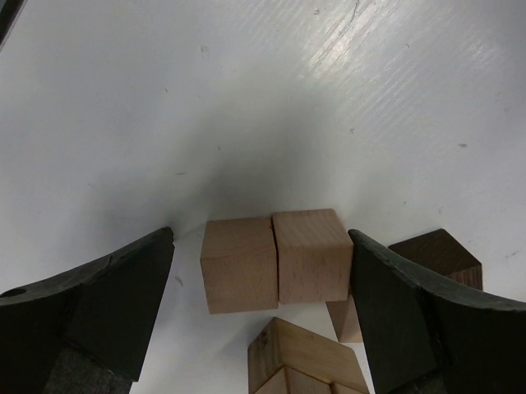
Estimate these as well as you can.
### If the column index for the dark block at <436, 249> were accidentally copied from the brown cube at <238, 252>, would it be too small or too large, with columns numbered left to right?
Too small

### In pixel coordinates, is x of the brown cube at <238, 252> minus x of the dark block at <436, 249> negative or positive?
Negative

